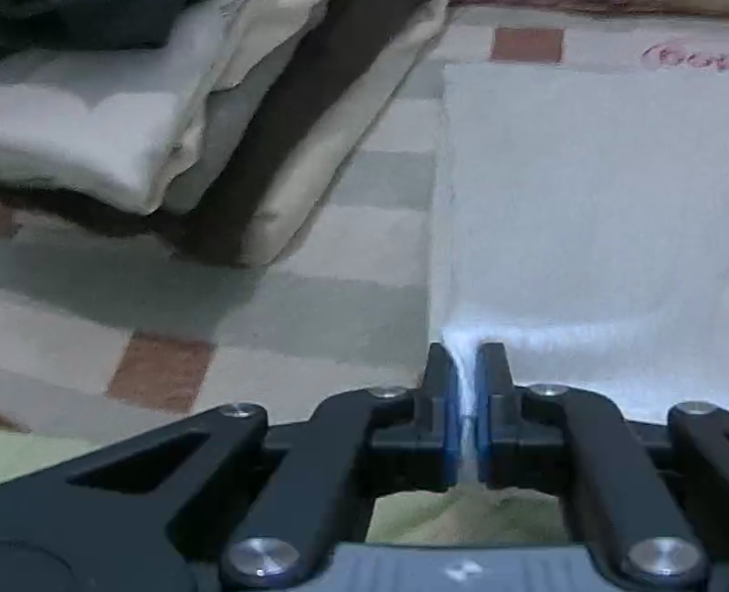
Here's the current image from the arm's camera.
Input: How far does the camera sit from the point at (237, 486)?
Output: approximately 8.9 centimeters
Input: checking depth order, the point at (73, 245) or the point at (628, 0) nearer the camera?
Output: the point at (73, 245)
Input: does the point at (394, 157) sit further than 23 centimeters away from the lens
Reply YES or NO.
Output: YES
